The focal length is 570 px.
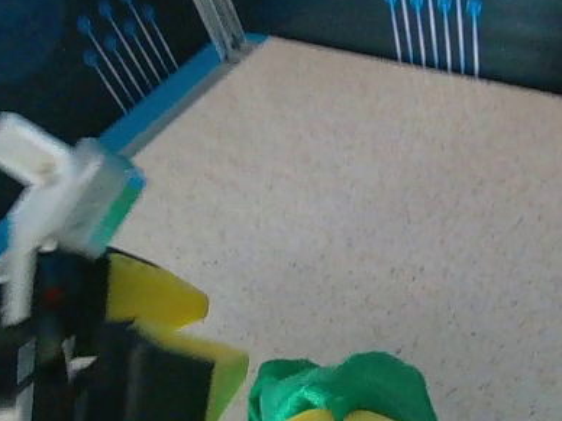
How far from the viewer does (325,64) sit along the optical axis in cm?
77.5

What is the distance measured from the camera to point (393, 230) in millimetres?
542

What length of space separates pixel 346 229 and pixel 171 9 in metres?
0.49

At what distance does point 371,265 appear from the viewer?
1.717ft

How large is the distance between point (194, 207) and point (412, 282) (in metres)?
0.28

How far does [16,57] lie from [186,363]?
0.62 meters

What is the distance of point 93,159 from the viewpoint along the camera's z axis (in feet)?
0.76

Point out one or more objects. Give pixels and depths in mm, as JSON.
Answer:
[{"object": "green t-shirt", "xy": [346, 384], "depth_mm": 94}]

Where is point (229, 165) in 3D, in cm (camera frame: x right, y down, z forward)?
(-6.0, -5.3, 68.9)

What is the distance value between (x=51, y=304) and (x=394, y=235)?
36.0 centimetres

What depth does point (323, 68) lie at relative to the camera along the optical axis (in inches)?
30.32

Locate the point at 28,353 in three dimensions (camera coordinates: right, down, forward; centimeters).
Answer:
(-9.6, 5.5, 22.3)

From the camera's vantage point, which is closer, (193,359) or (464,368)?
(193,359)

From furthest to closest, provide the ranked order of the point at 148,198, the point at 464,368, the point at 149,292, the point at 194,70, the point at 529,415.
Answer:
the point at 194,70
the point at 148,198
the point at 464,368
the point at 529,415
the point at 149,292

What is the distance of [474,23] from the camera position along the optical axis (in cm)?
62.4

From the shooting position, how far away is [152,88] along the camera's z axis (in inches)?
34.74

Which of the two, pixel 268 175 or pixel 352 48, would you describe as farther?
pixel 352 48

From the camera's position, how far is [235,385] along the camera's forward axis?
254 mm
